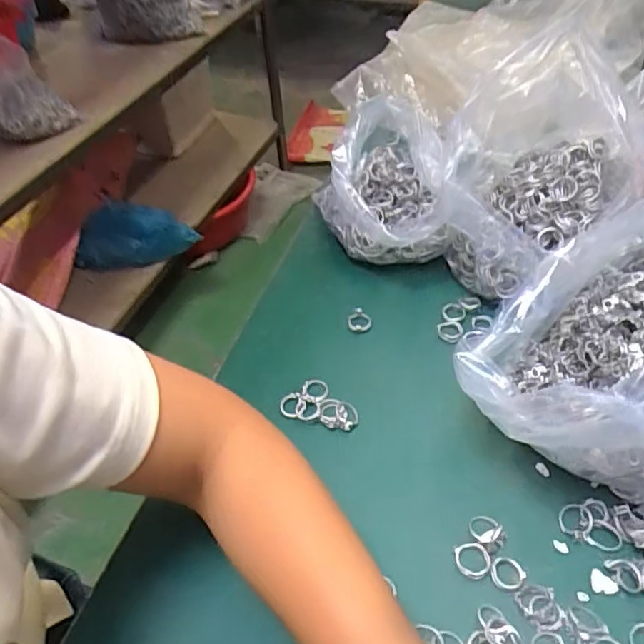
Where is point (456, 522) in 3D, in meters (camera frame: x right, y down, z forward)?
(0.091, 0.136, 0.382)

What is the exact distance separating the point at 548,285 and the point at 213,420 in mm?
245

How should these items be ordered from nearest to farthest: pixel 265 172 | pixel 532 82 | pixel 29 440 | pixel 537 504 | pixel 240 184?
1. pixel 29 440
2. pixel 537 504
3. pixel 532 82
4. pixel 240 184
5. pixel 265 172

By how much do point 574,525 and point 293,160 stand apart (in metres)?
1.685

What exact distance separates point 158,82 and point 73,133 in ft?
0.659

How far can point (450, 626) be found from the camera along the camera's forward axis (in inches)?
13.18

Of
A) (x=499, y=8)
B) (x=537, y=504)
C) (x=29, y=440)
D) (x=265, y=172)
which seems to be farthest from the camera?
(x=265, y=172)

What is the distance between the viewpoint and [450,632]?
1.092 ft

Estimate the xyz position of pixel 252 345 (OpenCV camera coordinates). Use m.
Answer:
(-0.060, 0.021, 0.489)

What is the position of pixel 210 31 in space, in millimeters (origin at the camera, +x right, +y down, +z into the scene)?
(-246, -645, 1254)

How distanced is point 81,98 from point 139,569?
46.58 inches

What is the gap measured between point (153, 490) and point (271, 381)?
0.156 meters

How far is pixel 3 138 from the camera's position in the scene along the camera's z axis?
38.29 inches

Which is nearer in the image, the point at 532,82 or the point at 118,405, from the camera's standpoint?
the point at 118,405

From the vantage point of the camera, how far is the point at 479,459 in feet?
1.361

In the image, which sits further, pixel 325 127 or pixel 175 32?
pixel 325 127

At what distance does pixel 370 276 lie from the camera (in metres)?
0.552

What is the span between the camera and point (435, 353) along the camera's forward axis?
48.7cm

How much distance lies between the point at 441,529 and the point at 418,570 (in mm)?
33

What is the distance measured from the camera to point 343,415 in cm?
43.2

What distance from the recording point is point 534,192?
1.605 ft

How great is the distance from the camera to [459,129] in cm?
47.8
